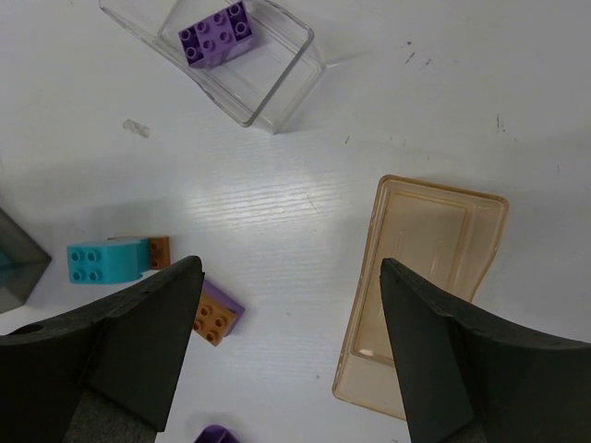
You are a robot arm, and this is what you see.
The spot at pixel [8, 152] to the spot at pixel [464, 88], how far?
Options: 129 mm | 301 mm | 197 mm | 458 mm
458 mm
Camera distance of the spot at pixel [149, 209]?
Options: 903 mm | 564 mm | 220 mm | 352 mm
352 mm
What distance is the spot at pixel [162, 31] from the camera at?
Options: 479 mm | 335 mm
335 mm
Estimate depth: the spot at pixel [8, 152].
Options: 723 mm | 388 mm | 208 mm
388 mm
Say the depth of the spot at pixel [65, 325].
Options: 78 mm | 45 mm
78 mm
